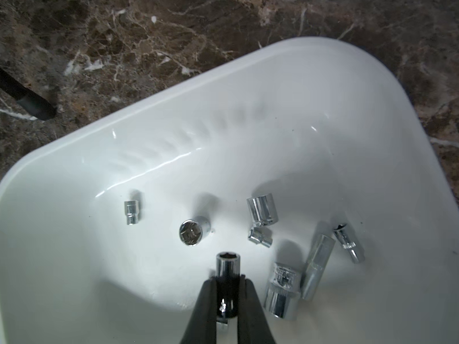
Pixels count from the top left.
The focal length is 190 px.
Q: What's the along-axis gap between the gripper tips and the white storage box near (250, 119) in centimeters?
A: approx. 9.0cm
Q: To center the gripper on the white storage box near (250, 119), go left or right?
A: right
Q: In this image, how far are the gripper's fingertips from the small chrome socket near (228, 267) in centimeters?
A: approx. 1.3cm
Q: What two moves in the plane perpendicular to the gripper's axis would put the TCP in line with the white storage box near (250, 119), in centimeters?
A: 1.8cm right; 5.8cm up
